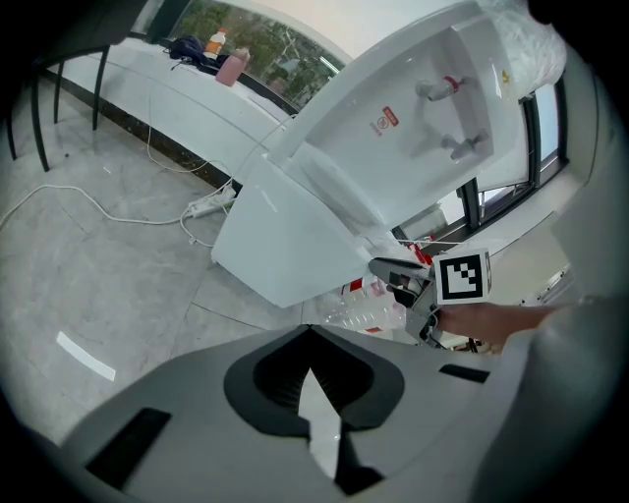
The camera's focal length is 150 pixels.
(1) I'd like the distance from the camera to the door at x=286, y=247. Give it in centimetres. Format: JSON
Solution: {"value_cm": 31.1}
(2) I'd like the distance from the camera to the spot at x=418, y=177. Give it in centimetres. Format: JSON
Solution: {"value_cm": 24.0}
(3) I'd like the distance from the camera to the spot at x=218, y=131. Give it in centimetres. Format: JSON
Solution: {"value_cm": 39.3}
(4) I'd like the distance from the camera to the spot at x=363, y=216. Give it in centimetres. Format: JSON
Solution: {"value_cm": 27.0}
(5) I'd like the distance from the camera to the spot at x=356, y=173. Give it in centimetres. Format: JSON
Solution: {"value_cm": 24.9}
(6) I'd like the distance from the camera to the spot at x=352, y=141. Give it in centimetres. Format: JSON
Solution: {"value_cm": 20.4}
